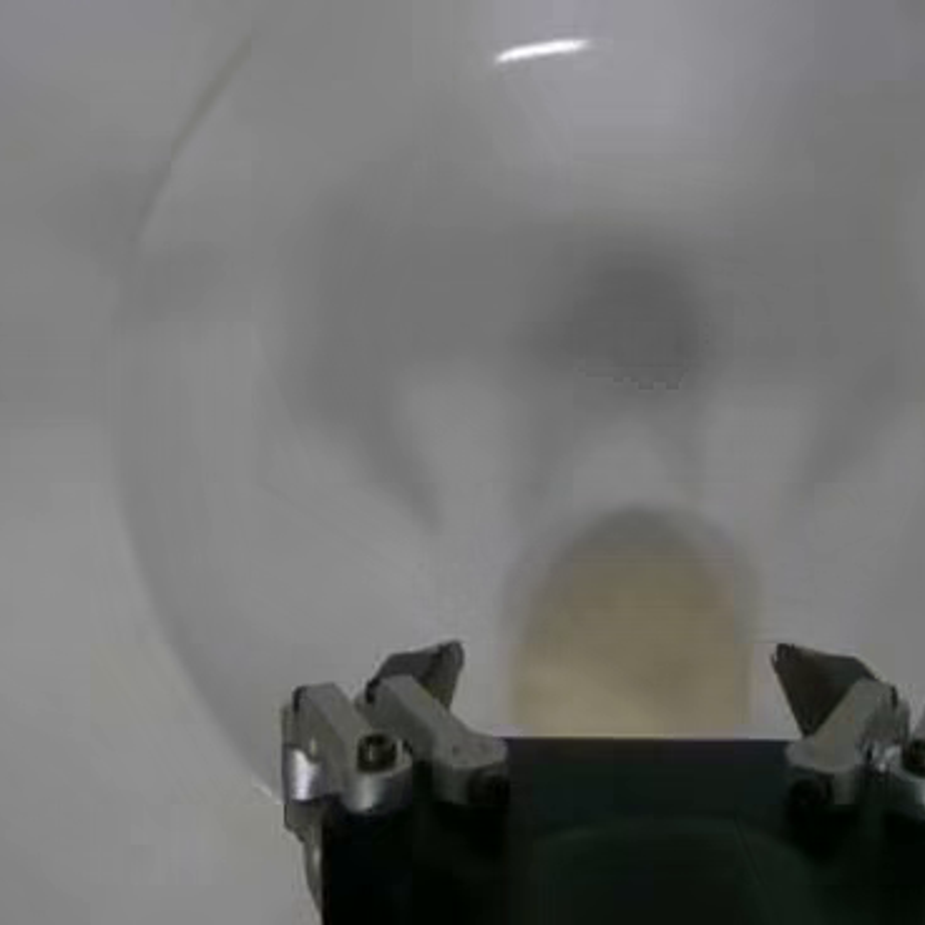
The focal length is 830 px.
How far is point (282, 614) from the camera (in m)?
0.271
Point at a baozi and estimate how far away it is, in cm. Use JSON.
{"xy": [632, 622], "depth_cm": 28.5}
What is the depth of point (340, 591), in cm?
27.5
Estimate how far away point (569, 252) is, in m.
0.277
